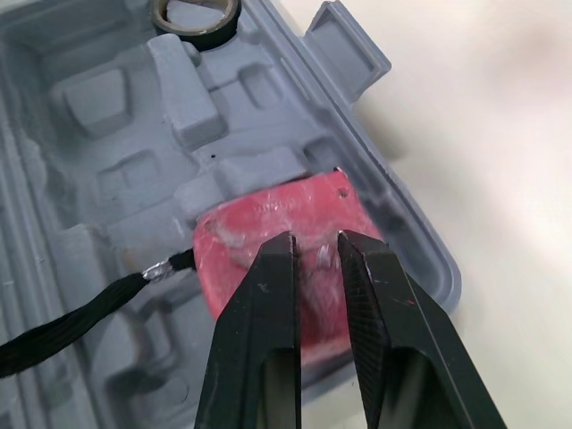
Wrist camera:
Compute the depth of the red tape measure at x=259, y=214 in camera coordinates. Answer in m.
0.114 metres

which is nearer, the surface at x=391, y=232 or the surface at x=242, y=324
The surface at x=242, y=324

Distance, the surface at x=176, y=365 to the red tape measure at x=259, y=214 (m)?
0.055 metres

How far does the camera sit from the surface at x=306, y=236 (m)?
0.108 metres

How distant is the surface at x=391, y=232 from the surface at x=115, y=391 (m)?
0.102 metres

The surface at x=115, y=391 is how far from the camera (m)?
0.106 metres

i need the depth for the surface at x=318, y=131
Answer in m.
0.140 metres

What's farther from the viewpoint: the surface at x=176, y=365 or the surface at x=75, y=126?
The surface at x=75, y=126

